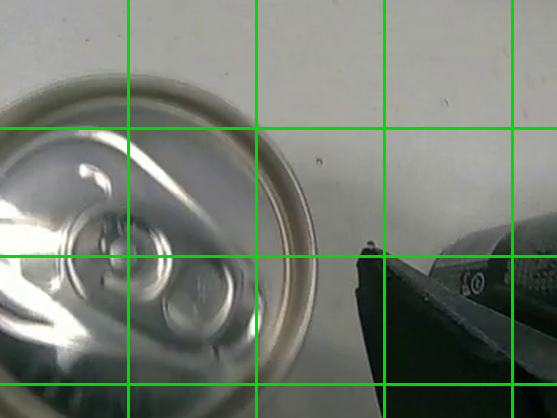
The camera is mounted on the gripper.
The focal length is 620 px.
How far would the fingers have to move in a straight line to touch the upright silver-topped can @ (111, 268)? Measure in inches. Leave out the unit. 2.2
